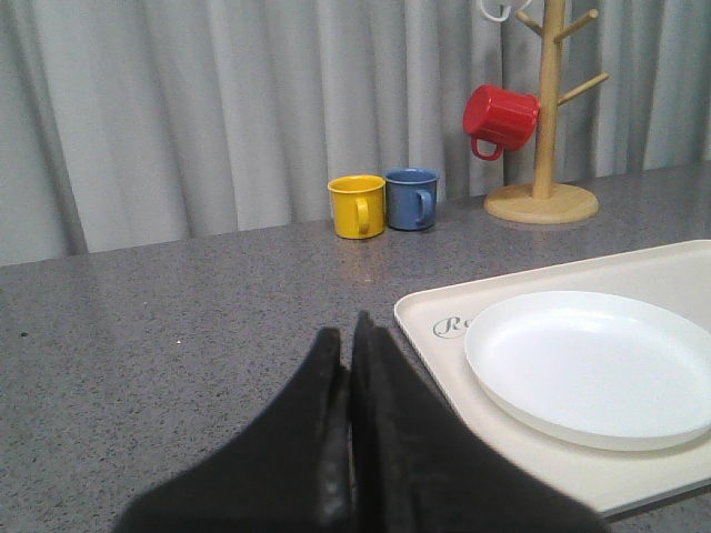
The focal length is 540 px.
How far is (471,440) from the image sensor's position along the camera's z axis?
0.245 feet

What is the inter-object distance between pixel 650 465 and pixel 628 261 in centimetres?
29.9

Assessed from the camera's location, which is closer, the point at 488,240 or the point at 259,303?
the point at 259,303

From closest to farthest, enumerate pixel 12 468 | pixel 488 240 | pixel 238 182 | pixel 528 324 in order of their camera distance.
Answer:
pixel 12 468, pixel 528 324, pixel 488 240, pixel 238 182

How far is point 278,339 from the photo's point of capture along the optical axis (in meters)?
0.501

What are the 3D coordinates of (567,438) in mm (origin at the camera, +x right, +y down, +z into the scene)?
(133, 124, 346)

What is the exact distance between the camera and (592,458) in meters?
0.339

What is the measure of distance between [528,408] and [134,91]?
0.587 metres

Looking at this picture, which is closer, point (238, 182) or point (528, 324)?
point (528, 324)

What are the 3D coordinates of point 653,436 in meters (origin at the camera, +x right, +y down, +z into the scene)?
(0.177, 0.116, 0.328)

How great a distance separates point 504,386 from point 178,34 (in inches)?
22.80

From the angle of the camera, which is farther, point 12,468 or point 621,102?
point 621,102

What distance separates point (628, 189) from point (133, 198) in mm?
718

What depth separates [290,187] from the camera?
798 millimetres

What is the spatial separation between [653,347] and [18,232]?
73.9 centimetres

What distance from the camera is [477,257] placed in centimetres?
64.0

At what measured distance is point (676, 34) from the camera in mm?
834

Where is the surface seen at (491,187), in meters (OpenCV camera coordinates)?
(0.214, -0.087, 0.862)

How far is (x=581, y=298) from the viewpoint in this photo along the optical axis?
487 millimetres

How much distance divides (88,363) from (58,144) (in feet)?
1.153

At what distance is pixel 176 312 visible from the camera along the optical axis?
1.865 ft

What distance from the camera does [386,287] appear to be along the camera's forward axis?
587 millimetres

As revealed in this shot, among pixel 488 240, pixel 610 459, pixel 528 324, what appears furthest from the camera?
pixel 488 240
